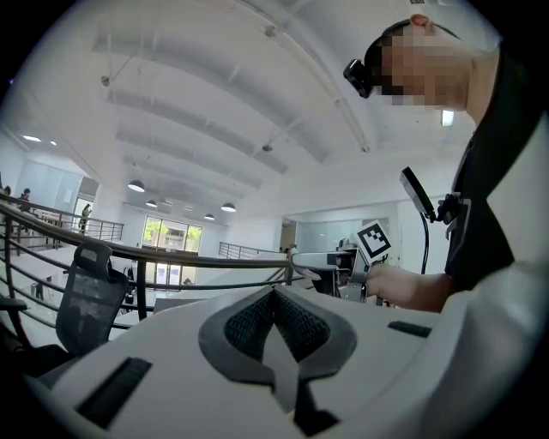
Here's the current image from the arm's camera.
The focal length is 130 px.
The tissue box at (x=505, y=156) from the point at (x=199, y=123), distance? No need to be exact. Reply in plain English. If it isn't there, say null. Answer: null
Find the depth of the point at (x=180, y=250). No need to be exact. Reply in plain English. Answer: Looking through the camera, the point at (x=180, y=250) is about 20 feet away.
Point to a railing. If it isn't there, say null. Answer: (x=171, y=255)
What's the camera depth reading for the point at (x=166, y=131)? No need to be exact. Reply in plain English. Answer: In camera coordinates, the point at (x=166, y=131) has a depth of 8 feet.
